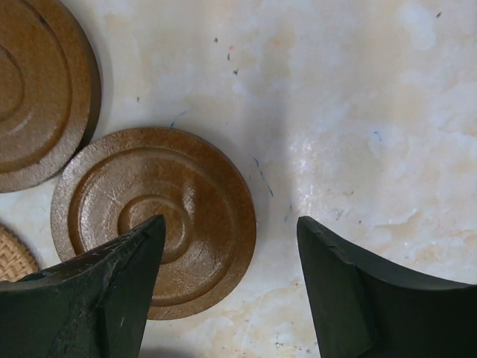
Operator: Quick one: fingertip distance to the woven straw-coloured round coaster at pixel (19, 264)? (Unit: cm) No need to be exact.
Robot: The distance separating the woven straw-coloured round coaster at pixel (19, 264) from the fingertips is 13 cm.
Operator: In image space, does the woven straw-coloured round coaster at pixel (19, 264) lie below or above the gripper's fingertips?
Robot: In the image, the woven straw-coloured round coaster at pixel (19, 264) is below the gripper's fingertips.
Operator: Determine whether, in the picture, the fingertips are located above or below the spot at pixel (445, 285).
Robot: In the picture, the fingertips are above the spot at pixel (445, 285).
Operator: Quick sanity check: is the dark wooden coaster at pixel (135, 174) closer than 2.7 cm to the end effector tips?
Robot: no
